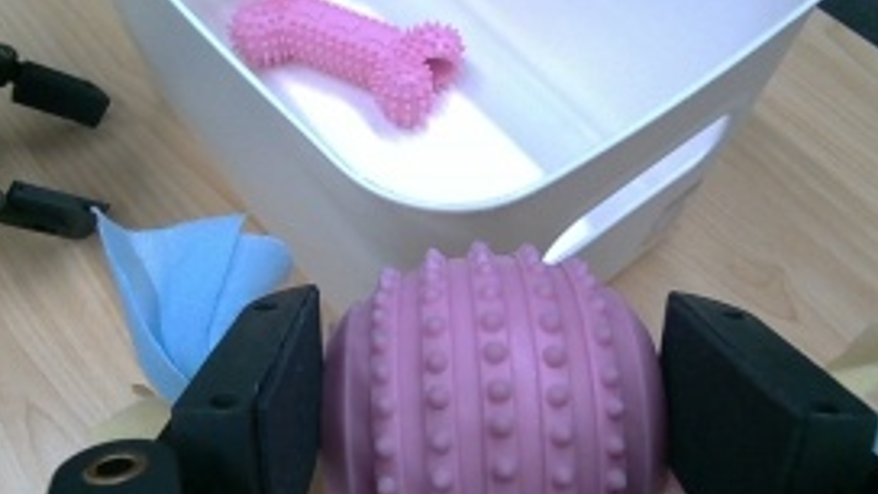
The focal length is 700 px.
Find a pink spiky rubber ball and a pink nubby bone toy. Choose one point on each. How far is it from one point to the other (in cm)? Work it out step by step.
Pink spiky rubber ball: pixel (495, 405), depth: about 9.1 cm
Pink nubby bone toy: pixel (292, 27), depth: about 35.0 cm
Difference in the image plane: about 17.6 cm
Depth difference = 35.0 - 9.1 = 25.9 cm
Total distance = sqrt(difference in the image plane^2 + depth difference^2) = sqrt(17.6^2 + 25.9^2) = 31.3 cm
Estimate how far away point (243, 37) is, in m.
0.350
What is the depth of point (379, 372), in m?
0.093
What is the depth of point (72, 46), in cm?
38.5
